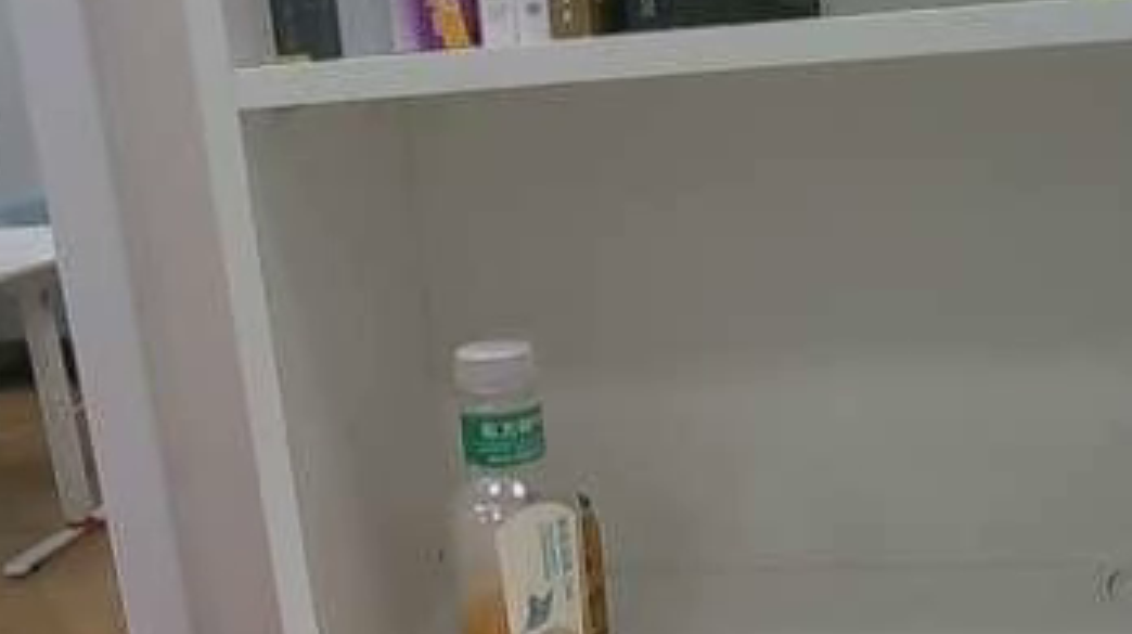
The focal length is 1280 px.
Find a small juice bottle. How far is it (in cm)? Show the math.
Location: (515, 531)
Edge pixels: (457, 547), (580, 536)
Span in pixels = √((580 − 457)² + (547 − 536)²) = 123 px
Actual span ≈ 6.0 cm
Distance = focal length × actual span ÷ span in pixels = 1280 × 6.0 ÷ 123 = 62.4 cm
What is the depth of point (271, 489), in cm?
58.5
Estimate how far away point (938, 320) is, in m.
0.769
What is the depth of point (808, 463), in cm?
80.6
